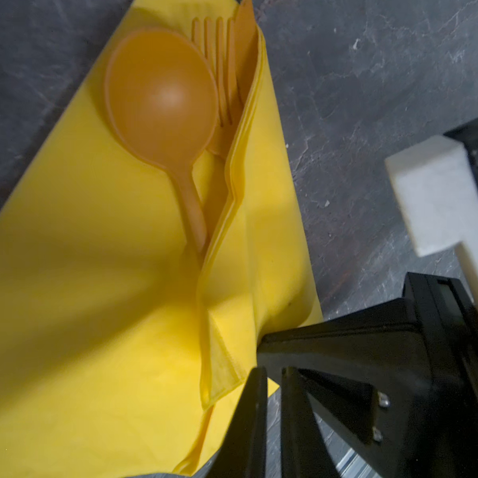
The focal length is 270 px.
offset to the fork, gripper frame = Left: 0.9 inches, then up: 4.1 inches, then forward: 2.8 inches.
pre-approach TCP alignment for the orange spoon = Left: 1.5 inches, then up: 3.5 inches.
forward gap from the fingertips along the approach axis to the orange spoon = 1.8 inches.
